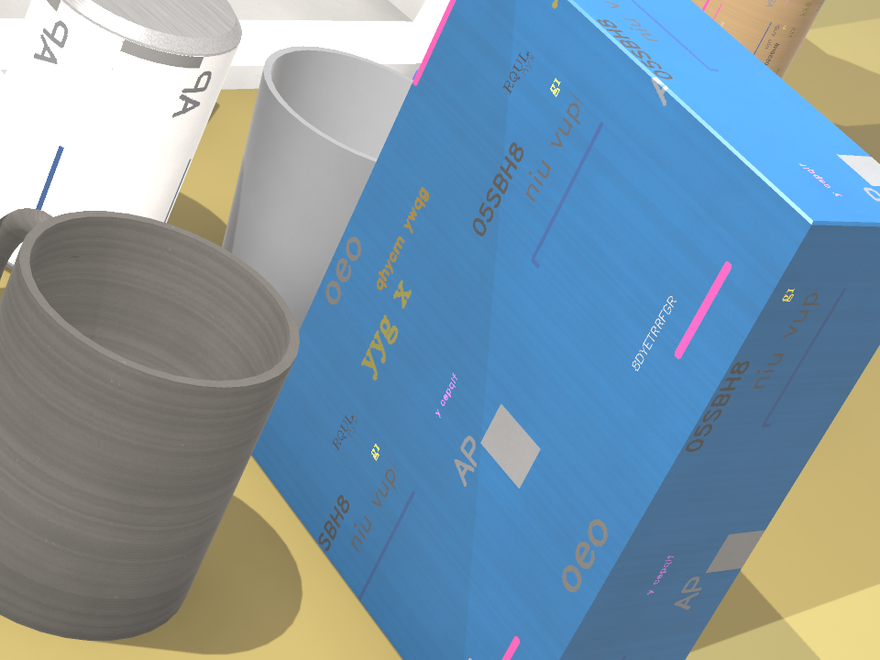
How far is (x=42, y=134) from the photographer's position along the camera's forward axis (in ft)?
2.48

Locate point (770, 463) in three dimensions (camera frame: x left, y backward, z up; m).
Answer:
(-0.097, -0.630, -0.039)

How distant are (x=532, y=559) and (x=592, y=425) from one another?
49 millimetres

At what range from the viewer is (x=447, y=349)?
67.1cm

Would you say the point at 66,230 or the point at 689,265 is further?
the point at 66,230

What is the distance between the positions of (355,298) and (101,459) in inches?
5.22

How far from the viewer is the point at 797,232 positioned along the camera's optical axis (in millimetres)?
565

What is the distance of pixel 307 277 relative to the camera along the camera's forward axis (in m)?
0.81

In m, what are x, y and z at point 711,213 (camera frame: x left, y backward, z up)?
(-0.074, -0.588, 0.032)

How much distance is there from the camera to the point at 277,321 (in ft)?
2.12

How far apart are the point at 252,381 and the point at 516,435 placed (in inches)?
3.51

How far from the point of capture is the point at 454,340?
2.193 feet

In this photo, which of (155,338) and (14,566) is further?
(155,338)

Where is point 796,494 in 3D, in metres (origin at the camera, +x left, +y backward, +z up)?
(-0.147, -0.889, -0.068)

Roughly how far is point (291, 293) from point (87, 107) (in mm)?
117

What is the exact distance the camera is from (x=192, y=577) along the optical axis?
2.154 feet

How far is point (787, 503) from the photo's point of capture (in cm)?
87.9

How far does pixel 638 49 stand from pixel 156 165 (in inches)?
8.69

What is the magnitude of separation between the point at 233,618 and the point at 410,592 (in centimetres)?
5.7

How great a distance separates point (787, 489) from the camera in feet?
2.12
